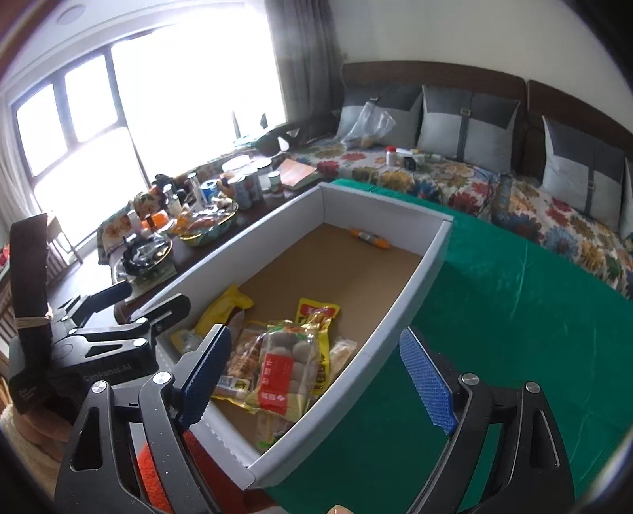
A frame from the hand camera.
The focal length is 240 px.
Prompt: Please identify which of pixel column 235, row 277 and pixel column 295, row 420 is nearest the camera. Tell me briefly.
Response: Pixel column 295, row 420 is nearer.

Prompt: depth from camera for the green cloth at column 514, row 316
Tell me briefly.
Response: It's roughly 307 millimeters from the lens.

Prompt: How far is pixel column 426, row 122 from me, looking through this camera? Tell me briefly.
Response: Pixel column 426, row 122 sits about 1099 millimeters away.

